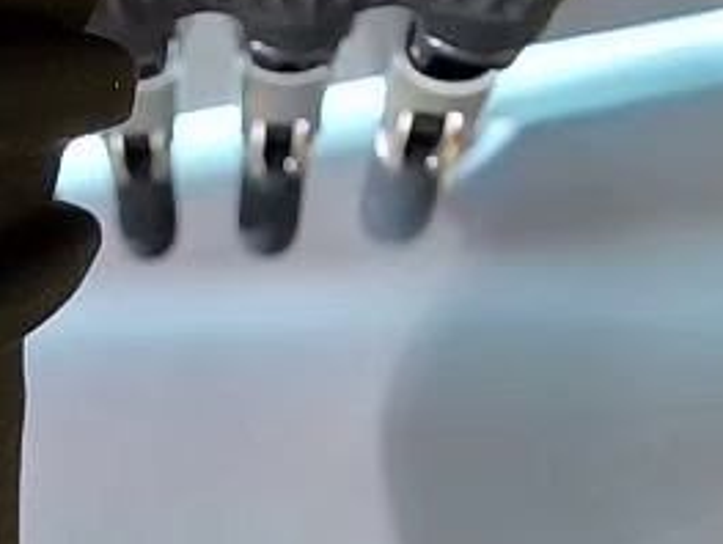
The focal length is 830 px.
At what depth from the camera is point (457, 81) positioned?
0.523 ft

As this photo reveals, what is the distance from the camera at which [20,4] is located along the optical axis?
0.189ft

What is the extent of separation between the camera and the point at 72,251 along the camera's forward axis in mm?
71

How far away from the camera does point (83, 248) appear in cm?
7.3

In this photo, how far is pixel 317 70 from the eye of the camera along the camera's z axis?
15.5 cm
